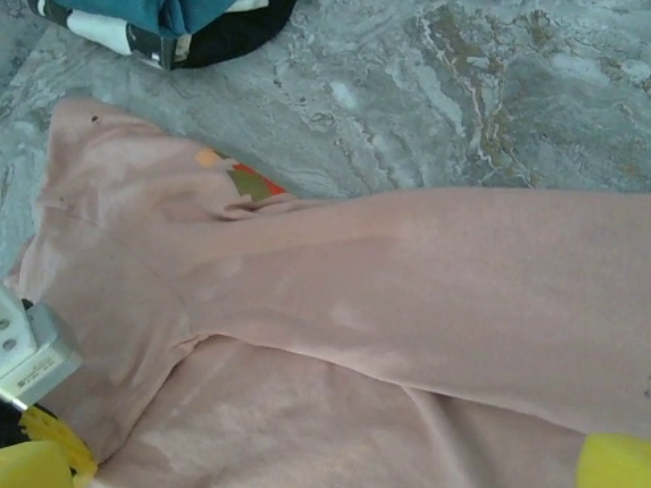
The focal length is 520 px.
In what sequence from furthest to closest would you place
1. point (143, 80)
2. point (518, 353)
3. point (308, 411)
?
point (143, 80) → point (308, 411) → point (518, 353)

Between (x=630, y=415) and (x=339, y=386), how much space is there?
14.8 cm

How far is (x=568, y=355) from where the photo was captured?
25.9 cm

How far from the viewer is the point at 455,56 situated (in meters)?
0.360

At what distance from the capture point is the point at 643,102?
29.6 centimetres

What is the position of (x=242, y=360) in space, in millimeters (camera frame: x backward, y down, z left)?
(-333, 76, 54)

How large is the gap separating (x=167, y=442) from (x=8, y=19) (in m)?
0.573

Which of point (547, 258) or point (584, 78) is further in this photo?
point (584, 78)

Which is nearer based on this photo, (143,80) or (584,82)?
(584,82)

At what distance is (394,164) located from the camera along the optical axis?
1.134 feet

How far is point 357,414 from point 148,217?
0.237 m

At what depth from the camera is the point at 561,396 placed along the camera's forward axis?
0.831 ft

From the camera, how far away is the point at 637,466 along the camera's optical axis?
77 millimetres

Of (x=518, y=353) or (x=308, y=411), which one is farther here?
(x=308, y=411)

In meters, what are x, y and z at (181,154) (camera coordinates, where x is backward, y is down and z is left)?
(-0.416, -0.072, 0.115)

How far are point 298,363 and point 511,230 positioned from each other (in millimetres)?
148

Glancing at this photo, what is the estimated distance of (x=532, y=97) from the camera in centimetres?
32.5

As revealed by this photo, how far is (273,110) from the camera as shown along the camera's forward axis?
1.344ft

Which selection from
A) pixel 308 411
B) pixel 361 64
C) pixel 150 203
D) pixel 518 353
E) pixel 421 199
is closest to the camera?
pixel 518 353

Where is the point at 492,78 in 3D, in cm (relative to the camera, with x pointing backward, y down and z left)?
(-34.2, -10.7, -10.9)

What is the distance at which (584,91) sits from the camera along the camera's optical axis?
31.2cm

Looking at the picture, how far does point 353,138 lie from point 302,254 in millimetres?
92

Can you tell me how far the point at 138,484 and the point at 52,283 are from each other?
0.198 metres
